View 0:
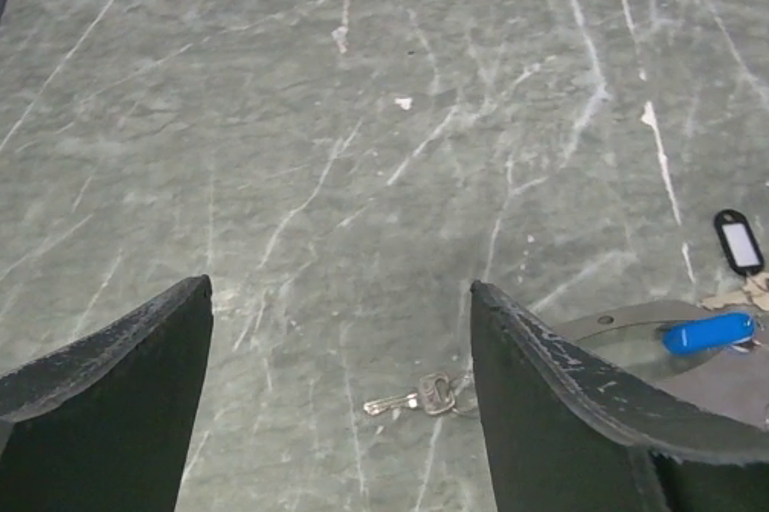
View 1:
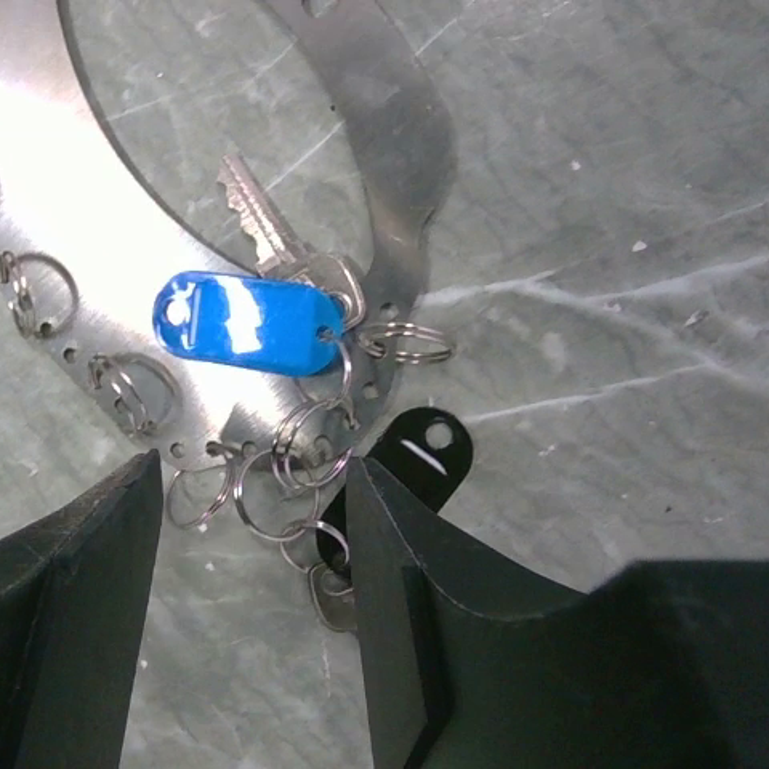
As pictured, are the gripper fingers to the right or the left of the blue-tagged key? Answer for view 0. left
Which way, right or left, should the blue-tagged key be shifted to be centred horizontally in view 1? right
